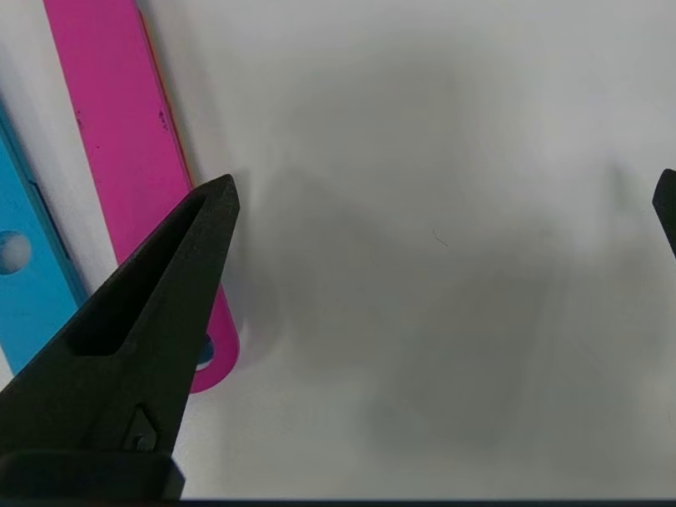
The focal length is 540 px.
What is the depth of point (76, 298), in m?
0.123
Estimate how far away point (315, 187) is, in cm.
14.2
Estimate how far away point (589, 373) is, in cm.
14.3
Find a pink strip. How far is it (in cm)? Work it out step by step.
Pixel: (140, 175)
Opposite edges: (68, 85), (153, 60)
Apparent size = sqrt((153 - 68)**2 + (85 - 60)**2) = 89 px
Actual size ~ 2.0 cm
Depth = focal length * actual size / apparent size = 540 * 2.0 / 89 = 12.1 cm
